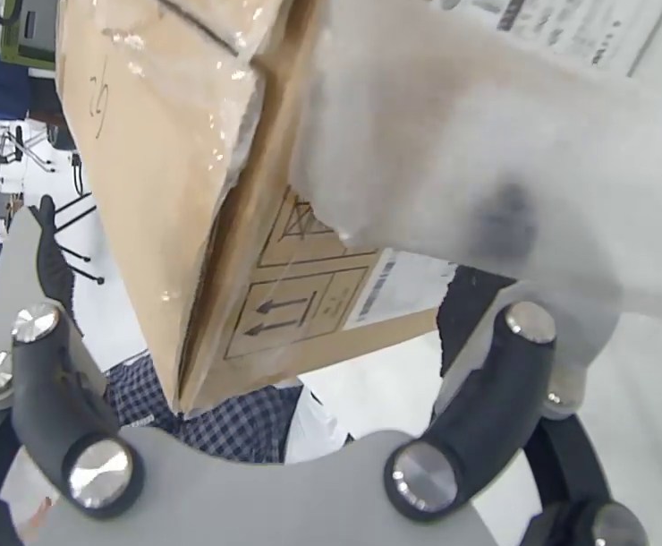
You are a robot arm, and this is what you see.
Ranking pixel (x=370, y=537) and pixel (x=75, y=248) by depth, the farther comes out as pixel (x=75, y=248).
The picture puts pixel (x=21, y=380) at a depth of 7.0 cm.
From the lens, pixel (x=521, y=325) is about 7.9 cm away.
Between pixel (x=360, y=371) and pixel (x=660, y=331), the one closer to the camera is pixel (x=660, y=331).
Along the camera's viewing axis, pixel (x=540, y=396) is 7.5 cm out.
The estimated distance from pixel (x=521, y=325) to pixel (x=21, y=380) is 8.6 cm.
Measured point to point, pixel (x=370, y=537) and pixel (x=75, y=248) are 361.4 cm apart.
